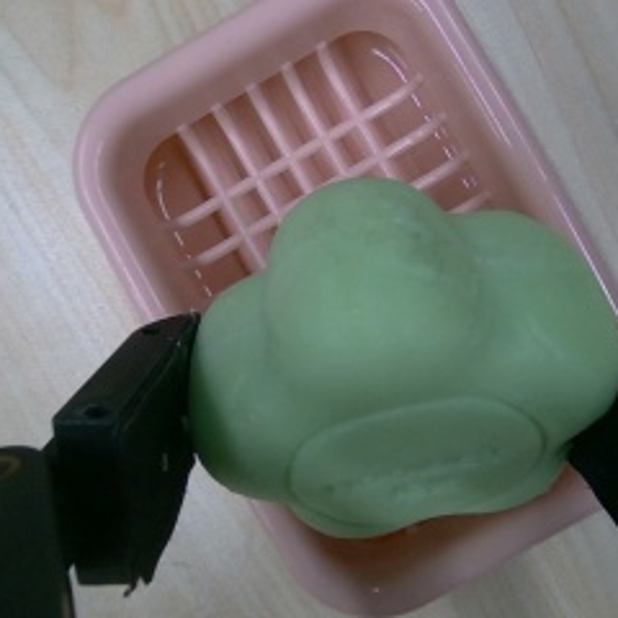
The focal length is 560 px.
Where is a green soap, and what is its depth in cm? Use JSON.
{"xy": [408, 359], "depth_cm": 6.4}
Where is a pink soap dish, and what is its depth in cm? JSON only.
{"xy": [325, 91], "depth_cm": 12.6}
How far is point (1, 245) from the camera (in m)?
0.15
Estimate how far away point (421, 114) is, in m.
0.12
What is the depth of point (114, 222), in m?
0.11
